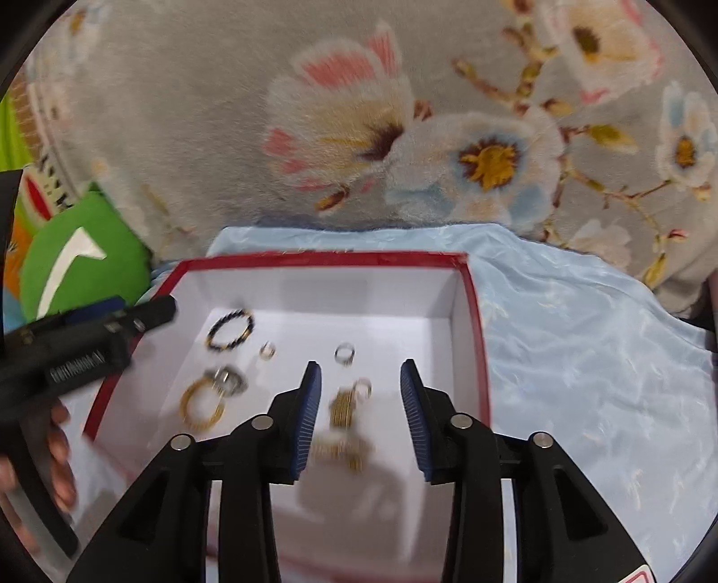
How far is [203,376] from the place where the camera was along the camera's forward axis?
279 millimetres

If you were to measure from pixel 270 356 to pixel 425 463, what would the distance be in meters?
0.251

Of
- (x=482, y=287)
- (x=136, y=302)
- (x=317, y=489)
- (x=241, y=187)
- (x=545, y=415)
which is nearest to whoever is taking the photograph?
(x=317, y=489)

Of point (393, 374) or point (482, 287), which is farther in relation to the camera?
point (482, 287)

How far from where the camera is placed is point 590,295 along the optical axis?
0.258 m

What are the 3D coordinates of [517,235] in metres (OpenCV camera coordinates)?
(0.214, -0.090, 0.329)

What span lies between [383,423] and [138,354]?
0.866 ft

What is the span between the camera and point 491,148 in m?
0.235

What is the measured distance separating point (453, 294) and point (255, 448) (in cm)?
24.2

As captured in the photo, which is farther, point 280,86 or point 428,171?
point 428,171

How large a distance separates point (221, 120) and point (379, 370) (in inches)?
13.09

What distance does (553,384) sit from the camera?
23.2 centimetres

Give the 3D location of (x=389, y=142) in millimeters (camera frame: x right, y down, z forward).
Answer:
(30, -168, 259)

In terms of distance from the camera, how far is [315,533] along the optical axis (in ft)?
0.539

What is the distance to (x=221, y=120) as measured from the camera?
9.62 inches

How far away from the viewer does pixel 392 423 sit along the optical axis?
22.7 centimetres

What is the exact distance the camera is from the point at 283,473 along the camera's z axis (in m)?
0.062

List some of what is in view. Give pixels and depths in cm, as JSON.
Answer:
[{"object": "pale blue satin cloth", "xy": [584, 341], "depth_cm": 23.6}, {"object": "red-rimmed white box", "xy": [471, 314], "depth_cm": 20.0}]
